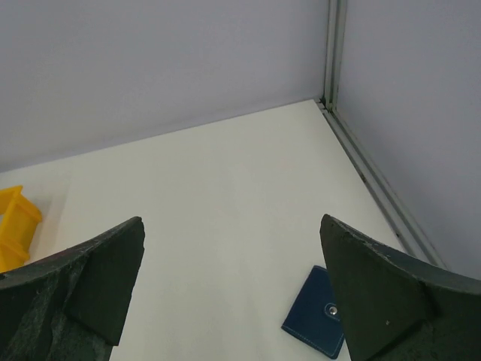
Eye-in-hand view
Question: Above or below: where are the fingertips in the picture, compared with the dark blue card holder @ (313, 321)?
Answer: above

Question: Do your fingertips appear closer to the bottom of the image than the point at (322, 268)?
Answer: no

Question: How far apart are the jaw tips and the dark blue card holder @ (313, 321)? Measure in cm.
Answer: 31.0

